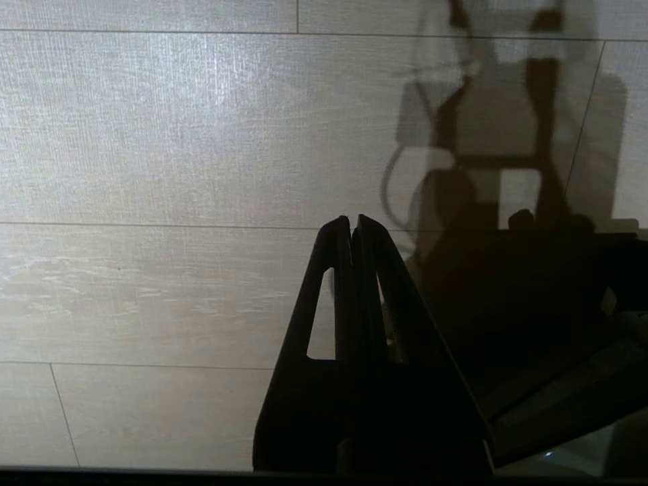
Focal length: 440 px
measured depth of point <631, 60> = 41.9 centimeters.
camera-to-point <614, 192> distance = 47.0 centimeters.
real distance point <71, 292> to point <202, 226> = 18.9 centimeters.
